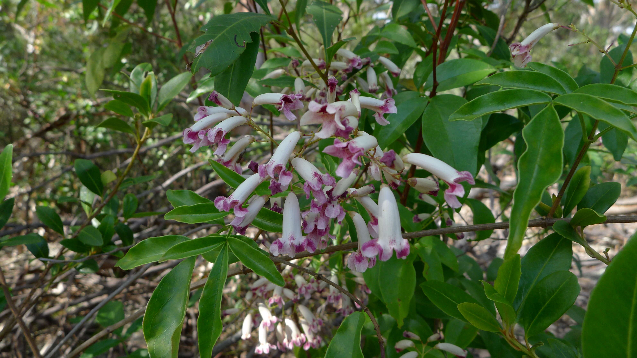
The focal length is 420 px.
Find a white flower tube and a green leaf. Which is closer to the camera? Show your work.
White flower tube: pixel (387, 229), depth ≈ 13.7 cm
Green leaf: pixel (534, 170), depth ≈ 11.1 cm
Depths: 11.1 < 13.7
Closer to the camera: green leaf
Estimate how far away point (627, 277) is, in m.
0.093
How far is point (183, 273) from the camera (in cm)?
13.9
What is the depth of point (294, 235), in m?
0.141
